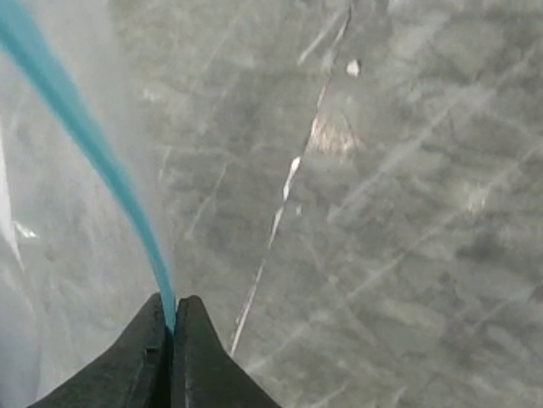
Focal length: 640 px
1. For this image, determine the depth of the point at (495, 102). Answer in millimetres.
Approx. 218mm.
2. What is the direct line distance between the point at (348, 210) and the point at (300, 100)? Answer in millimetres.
Approx. 48mm.
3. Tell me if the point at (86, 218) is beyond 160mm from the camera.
Yes.
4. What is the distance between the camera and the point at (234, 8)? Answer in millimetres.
Approx. 265mm.
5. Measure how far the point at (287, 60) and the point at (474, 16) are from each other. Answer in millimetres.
Approx. 72mm.
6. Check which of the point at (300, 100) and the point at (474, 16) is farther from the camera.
The point at (300, 100).
